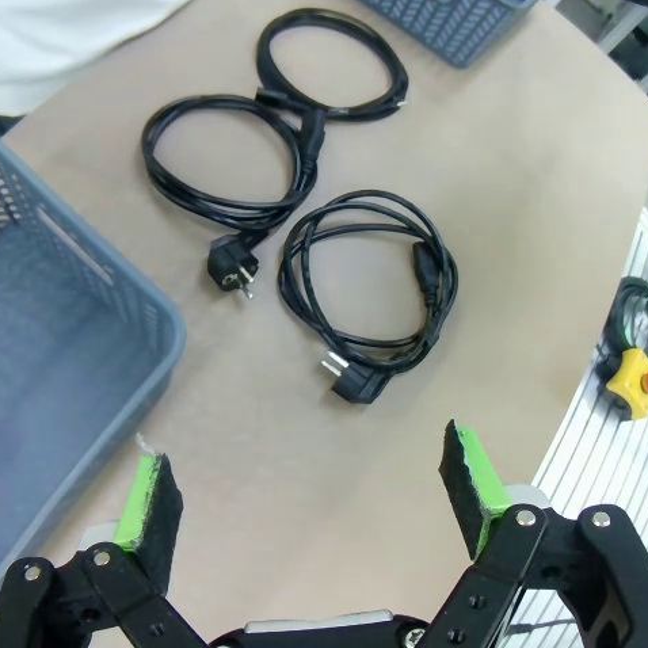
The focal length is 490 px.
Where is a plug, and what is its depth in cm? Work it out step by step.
Position in the image: (361, 382)
Opposite edges: (344, 398), (358, 363)
Size in the image = √((358 − 344)² + (398 − 363)²) = 38 px
Real size ≈ 2.9 cm
Distance = focal length × real size ÷ size in the image = 490 × 2.9 ÷ 38 = 37.4 cm
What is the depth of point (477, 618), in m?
0.072
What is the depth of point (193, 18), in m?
0.460
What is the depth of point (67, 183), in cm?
38.3
